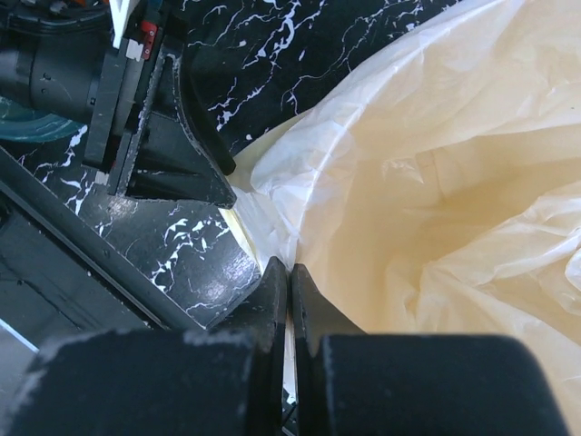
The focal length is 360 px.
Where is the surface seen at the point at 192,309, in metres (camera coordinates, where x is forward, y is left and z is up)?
(0.412, 0.117, -0.101)

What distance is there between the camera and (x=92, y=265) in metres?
0.408

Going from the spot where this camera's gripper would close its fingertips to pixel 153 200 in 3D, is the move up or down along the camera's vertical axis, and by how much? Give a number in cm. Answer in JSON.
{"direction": "up", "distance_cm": 3.4}

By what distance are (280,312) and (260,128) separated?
0.299 metres

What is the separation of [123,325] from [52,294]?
89 mm

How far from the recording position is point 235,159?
0.301 meters

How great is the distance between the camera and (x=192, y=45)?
1.152 feet

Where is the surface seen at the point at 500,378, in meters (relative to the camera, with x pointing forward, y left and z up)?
(0.031, -0.018, -0.014)

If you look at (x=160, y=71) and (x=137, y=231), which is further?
(x=137, y=231)

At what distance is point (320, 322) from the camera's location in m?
0.082

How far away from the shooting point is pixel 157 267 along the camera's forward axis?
0.402m

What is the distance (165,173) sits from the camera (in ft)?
0.770

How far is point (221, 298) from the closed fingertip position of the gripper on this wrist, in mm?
279

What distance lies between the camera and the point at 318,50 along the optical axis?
0.348 meters

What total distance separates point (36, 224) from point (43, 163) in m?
0.071

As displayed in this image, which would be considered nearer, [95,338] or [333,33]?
[95,338]

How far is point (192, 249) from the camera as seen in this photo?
1.299 feet

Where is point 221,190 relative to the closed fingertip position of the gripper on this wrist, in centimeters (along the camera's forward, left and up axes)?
(10.5, 5.0, 4.2)

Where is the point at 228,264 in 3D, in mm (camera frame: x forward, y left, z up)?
(398, 74, -48)

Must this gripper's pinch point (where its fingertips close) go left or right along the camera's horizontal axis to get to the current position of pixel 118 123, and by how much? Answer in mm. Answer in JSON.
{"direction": "left", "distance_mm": 96}

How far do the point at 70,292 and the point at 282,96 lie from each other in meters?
0.328

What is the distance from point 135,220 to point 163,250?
0.045m

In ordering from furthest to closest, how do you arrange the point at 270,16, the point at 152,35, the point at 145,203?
the point at 145,203
the point at 270,16
the point at 152,35

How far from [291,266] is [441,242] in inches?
7.70

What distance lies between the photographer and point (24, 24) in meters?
0.181

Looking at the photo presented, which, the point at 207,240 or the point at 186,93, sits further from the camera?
the point at 207,240

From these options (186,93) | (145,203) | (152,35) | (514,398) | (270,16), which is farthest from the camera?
(145,203)
